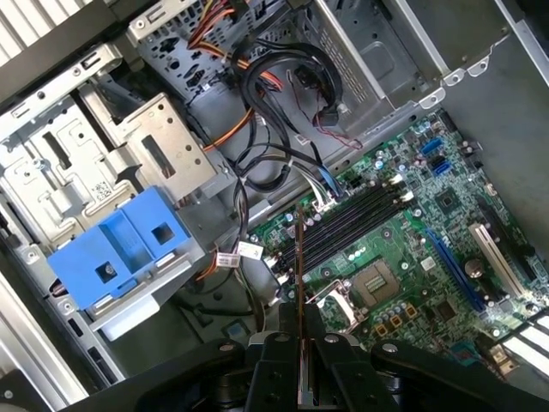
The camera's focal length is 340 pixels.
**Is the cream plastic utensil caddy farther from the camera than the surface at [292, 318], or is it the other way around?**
I don't see the cream plastic utensil caddy anywhere in the frame.

